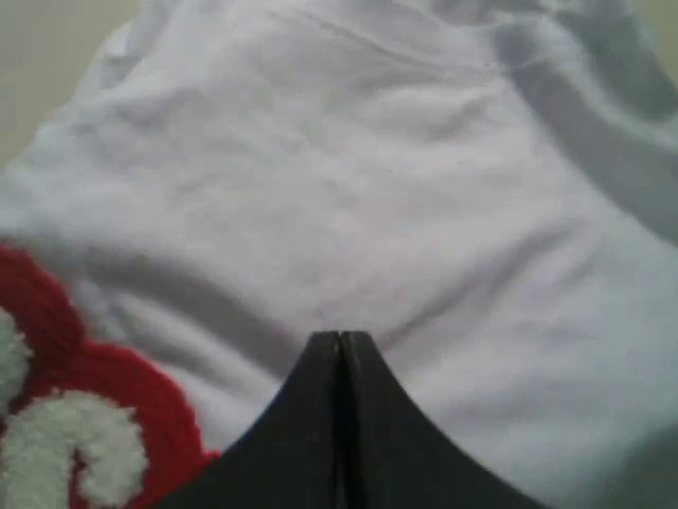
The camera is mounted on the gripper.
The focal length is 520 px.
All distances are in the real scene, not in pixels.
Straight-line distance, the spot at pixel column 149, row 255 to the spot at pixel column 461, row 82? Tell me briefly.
Close to 0.14 m.
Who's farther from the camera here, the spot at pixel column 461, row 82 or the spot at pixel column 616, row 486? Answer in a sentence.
It would be the spot at pixel column 461, row 82.
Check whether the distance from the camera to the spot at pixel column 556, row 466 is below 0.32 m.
Yes.
